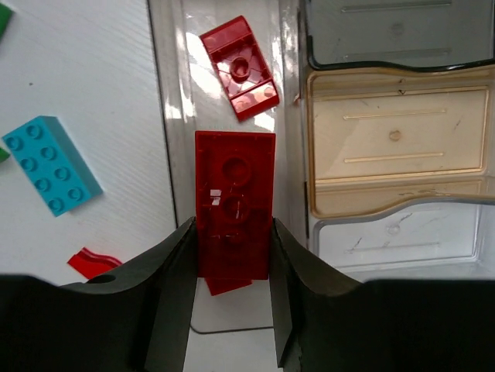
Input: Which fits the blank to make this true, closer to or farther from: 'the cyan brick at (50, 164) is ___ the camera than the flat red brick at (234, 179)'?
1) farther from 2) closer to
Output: 1) farther from
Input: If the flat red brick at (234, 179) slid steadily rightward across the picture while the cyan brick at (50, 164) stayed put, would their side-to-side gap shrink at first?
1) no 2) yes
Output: 1) no
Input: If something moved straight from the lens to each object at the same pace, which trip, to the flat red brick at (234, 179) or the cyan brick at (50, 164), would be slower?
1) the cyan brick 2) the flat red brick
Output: 1) the cyan brick
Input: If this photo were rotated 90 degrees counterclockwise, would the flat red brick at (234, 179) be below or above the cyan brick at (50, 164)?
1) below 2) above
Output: 2) above
